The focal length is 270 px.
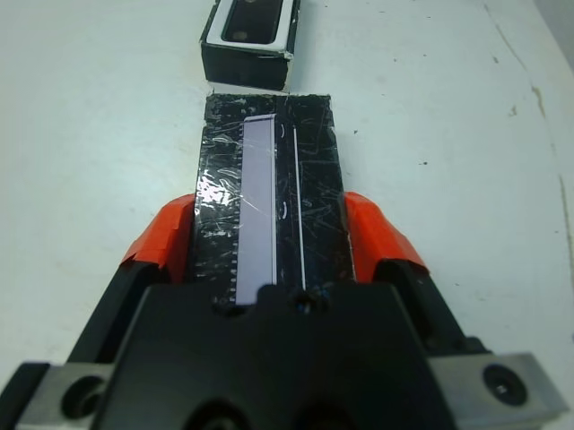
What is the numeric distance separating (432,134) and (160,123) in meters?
0.149

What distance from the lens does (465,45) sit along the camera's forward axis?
189mm

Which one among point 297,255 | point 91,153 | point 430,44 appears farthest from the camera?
point 430,44

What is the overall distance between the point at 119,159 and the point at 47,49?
0.341 ft

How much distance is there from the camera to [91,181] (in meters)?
0.125

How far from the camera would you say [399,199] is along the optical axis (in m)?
0.131

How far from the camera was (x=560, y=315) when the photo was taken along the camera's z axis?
0.111 metres

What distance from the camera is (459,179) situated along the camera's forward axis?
13.8 centimetres

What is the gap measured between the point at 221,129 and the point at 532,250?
15.3 cm

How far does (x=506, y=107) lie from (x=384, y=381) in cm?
20.0

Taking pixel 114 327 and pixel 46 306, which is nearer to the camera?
pixel 114 327

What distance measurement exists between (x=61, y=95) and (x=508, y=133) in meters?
0.253

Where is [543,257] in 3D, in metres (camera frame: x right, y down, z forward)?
(0.127, 0.015, 0.122)

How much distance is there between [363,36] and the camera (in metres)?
0.186

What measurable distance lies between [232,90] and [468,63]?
16.2 cm

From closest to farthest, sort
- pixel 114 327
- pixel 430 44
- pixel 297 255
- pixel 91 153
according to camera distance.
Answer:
pixel 114 327
pixel 297 255
pixel 91 153
pixel 430 44

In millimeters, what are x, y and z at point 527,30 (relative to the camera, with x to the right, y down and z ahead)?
(207, -156, 204)

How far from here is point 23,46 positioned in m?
0.162

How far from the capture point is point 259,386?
43mm

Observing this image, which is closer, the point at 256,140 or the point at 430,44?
the point at 256,140

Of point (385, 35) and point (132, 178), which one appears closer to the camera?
point (132, 178)

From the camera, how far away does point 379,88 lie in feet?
0.537

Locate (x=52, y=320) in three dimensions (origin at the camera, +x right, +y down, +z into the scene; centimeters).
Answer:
(-8.1, 3.5, 10.0)
